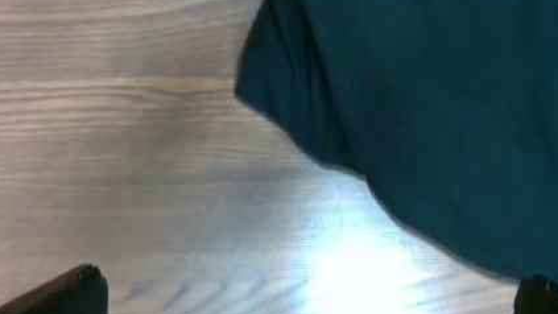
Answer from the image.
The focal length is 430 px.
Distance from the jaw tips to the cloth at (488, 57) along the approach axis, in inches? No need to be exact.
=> Something like 8 in.
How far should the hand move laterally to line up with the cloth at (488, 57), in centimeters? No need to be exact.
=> 11 cm to the right to line up with the cloth at (488, 57).
